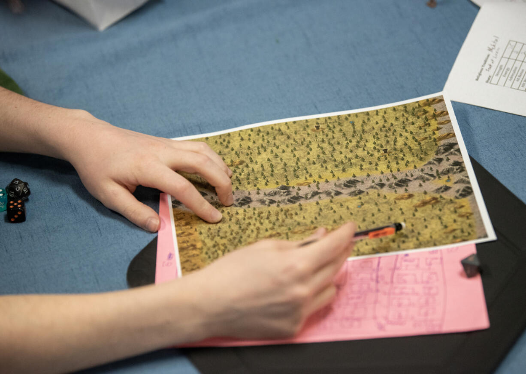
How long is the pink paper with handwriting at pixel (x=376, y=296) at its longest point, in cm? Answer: 26.5 cm
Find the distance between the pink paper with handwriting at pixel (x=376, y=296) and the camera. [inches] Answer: 18.2 in
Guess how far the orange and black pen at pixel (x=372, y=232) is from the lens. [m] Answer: 0.464 m
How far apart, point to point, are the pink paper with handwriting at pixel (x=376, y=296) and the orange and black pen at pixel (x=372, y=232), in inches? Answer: 2.0 in
